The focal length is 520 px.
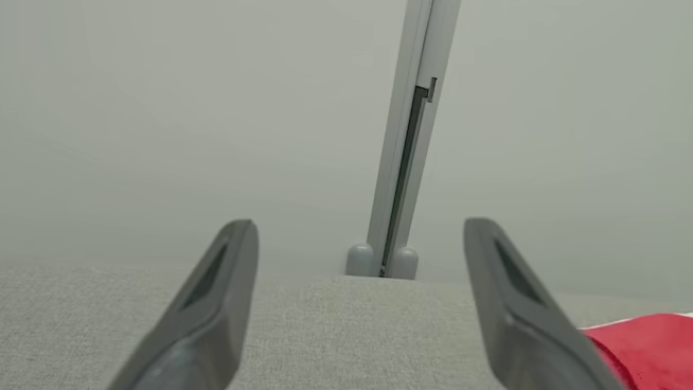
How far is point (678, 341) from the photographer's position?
1.073 feet

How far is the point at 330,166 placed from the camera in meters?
0.74

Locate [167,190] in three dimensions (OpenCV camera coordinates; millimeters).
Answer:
(-247, -7, 730)

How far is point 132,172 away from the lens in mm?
716

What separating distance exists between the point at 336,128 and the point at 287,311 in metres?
0.38

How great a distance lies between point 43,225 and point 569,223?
2.545 ft

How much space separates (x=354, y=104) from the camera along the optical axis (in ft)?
2.33

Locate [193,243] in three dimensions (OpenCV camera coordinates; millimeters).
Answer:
(-222, 70, 763)

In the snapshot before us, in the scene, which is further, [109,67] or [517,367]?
[109,67]

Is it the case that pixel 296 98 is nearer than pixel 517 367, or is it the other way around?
pixel 517 367

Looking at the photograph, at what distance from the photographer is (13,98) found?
0.66 m

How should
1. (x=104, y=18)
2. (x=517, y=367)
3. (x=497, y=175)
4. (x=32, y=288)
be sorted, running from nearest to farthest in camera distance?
(x=517, y=367), (x=32, y=288), (x=104, y=18), (x=497, y=175)

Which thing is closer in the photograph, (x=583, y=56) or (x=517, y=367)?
(x=517, y=367)

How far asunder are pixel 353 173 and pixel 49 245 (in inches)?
17.31

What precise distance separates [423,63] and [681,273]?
0.59m

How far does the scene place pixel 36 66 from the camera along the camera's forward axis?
0.65 metres

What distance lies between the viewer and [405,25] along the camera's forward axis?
0.68 meters

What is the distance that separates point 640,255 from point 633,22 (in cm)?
38.2

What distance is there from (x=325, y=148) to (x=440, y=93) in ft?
0.58

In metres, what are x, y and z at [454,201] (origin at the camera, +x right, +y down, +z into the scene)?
(0.162, 0.010, 0.778)

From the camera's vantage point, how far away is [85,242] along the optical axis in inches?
29.40

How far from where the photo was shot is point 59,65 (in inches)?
25.81

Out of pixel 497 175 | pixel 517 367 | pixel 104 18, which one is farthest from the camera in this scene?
pixel 497 175
